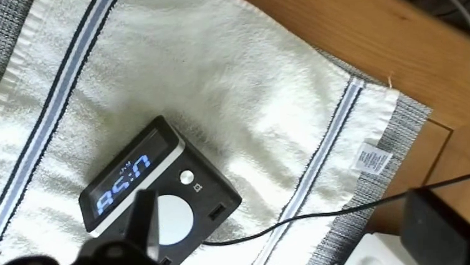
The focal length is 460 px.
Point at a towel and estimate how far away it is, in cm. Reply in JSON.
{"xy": [206, 55], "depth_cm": 37.8}
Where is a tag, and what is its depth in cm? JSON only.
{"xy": [373, 158], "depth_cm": 42.9}
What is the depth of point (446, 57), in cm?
41.8
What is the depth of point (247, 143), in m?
0.400
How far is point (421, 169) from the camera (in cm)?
44.6
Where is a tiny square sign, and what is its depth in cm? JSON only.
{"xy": [197, 187], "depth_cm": 33.7}
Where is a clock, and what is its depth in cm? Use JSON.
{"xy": [169, 189], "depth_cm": 33.3}
